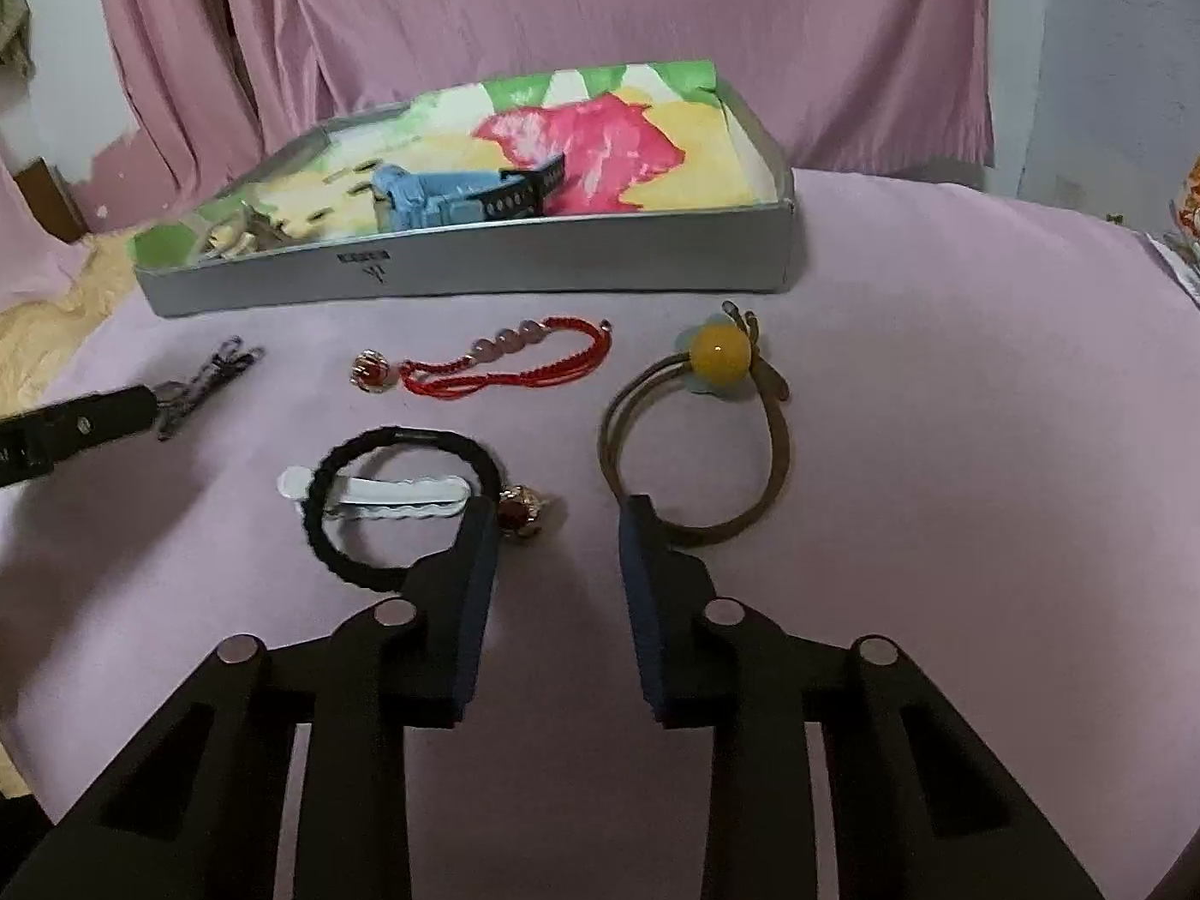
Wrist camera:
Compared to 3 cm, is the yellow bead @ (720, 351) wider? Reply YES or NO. NO
